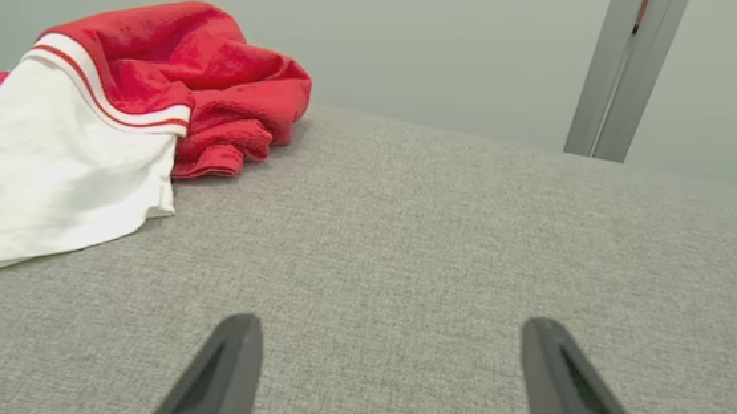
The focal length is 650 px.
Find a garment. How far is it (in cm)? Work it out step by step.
Pixel: (138, 102)
Opposite edges: (63, 26), (124, 233)
Apparent size = √((124 - 63)² + (233 - 26)²) = 216 px
Actual size ≈ 9.8 cm
Distance from the camera = focal length × actual size / apparent size = 650 × 9.8 / 216 = 29.5 cm
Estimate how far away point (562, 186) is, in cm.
38.9
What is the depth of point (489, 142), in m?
0.446
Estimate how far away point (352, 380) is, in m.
0.236
